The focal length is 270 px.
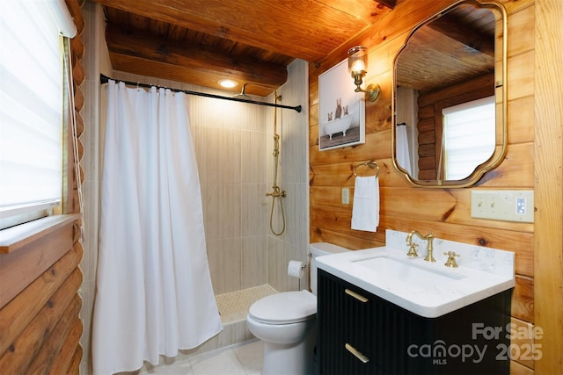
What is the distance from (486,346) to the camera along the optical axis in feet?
3.16

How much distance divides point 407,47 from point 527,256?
113cm

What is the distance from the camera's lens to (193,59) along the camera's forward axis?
2.23 m

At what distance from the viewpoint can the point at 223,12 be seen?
1.51 m

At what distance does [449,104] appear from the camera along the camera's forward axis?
128cm

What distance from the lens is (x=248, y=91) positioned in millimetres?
2920

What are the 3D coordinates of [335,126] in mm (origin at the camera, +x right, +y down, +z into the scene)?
(391, -439, 1926)

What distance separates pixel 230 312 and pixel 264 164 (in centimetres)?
154

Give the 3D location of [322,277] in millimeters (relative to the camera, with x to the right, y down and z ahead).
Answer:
(191, 422, 1242)

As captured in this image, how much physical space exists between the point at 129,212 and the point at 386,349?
65.6 inches

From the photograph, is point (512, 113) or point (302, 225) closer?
point (512, 113)

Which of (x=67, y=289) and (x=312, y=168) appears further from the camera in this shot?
(x=312, y=168)

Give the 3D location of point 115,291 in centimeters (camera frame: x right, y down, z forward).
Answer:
(-105, 66, 169)

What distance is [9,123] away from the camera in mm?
779

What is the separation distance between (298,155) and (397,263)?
4.33ft

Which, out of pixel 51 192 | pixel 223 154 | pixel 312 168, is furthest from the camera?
pixel 223 154

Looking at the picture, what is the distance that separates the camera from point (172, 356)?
1.83 m

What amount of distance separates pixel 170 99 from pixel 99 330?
1.58 metres

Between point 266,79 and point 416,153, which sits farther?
point 266,79

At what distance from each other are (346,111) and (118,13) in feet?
5.71

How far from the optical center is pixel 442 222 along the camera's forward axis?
1.29 meters

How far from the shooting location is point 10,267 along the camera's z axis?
0.73 meters

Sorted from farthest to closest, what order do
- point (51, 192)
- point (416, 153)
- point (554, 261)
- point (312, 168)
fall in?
point (312, 168) > point (416, 153) > point (51, 192) > point (554, 261)
